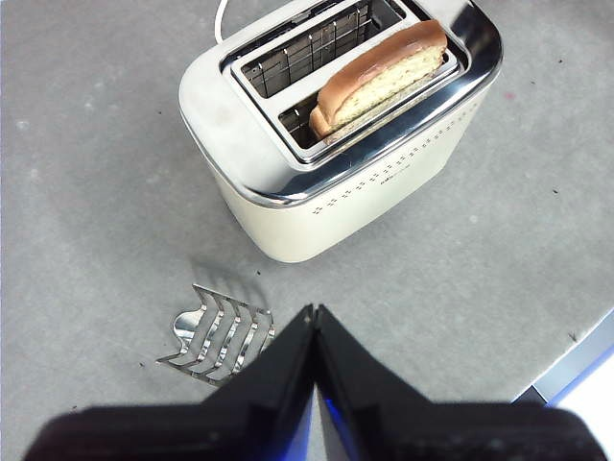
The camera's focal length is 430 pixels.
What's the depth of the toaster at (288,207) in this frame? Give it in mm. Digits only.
305
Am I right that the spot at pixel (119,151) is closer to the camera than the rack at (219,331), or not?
No.
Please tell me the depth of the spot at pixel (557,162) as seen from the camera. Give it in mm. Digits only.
506
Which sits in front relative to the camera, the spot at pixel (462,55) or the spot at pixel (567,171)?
spot at pixel (462,55)
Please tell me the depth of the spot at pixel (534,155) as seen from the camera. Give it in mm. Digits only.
509
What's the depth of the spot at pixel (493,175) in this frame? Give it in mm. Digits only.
502
